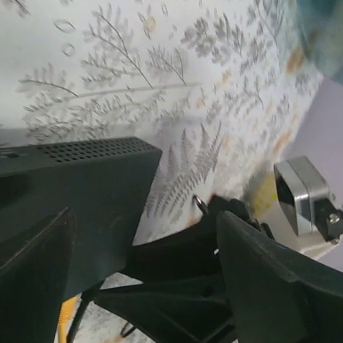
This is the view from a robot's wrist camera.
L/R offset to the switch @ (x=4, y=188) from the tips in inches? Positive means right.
-2.2
